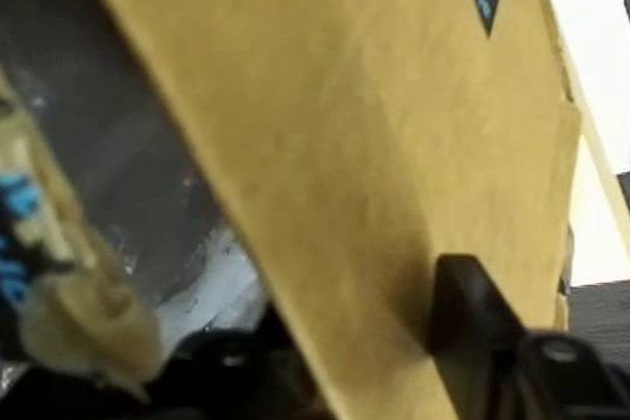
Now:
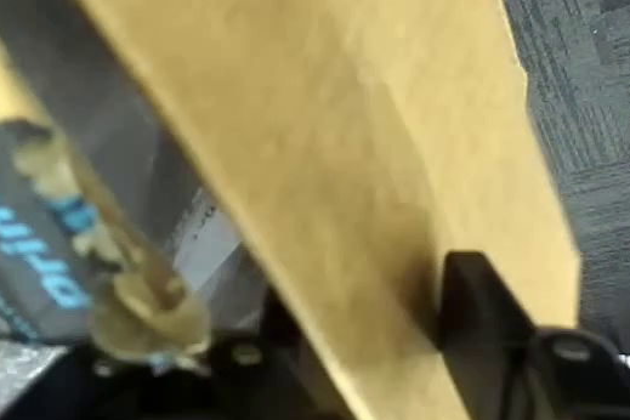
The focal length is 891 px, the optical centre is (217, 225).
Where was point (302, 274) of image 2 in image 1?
moved
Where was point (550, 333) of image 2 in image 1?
on the gripper
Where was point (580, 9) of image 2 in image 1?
out of view
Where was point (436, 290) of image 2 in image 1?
moved
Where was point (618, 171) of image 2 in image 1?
out of view
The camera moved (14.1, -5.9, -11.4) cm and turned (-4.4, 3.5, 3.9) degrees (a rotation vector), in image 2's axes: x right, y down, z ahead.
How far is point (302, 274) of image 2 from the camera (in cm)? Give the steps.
Same point in image 1: it moved, so can't triangulate
Depth ≈ 14.1 cm
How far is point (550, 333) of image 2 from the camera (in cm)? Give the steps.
Same point in image 1: it moves with the camera, so can't triangulate
Depth ≈ 13.7 cm
